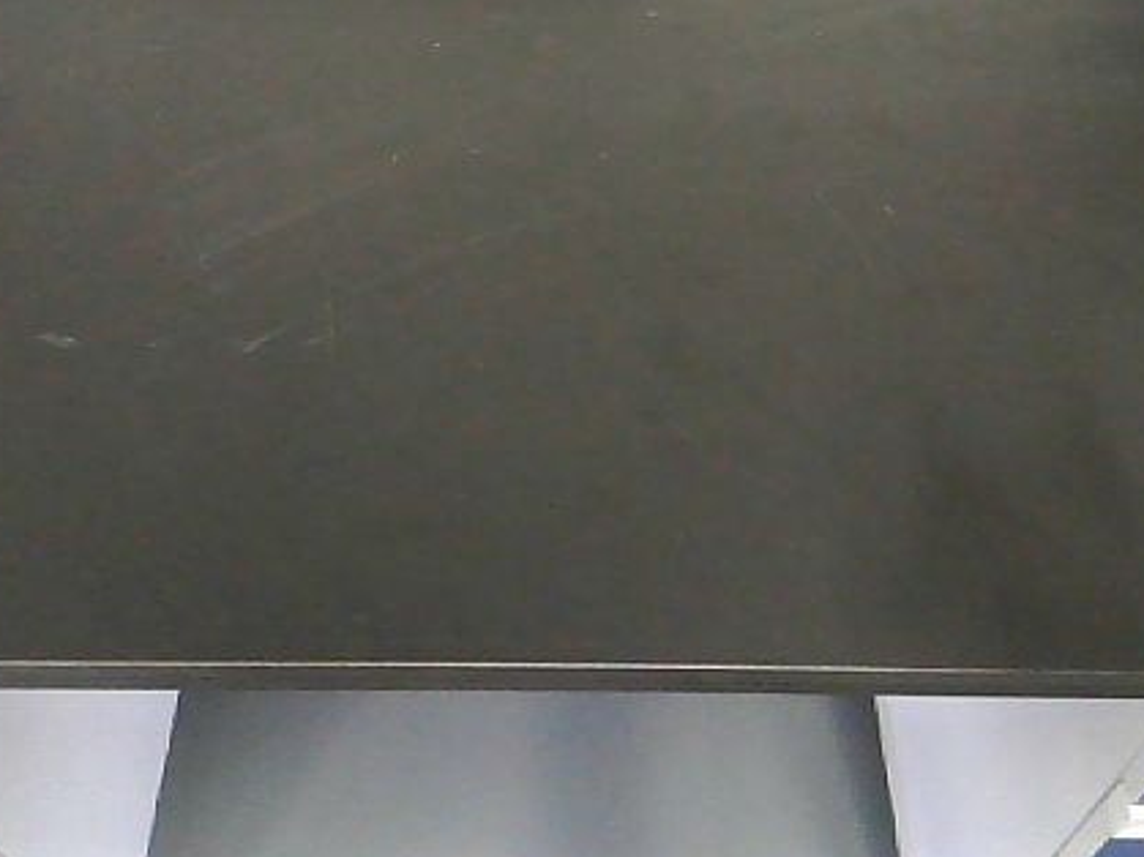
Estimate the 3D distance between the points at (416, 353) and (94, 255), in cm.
18.5
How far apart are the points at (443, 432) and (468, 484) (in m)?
0.030
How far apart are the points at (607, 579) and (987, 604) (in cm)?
16.4
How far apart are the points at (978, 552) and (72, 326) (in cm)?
45.1
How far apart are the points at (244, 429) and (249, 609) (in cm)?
9.3
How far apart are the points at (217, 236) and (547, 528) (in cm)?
25.3
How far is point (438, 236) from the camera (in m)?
0.724
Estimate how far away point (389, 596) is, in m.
0.577
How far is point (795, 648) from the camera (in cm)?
56.3
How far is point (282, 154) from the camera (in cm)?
75.8
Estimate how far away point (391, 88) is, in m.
0.800
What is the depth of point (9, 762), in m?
0.860
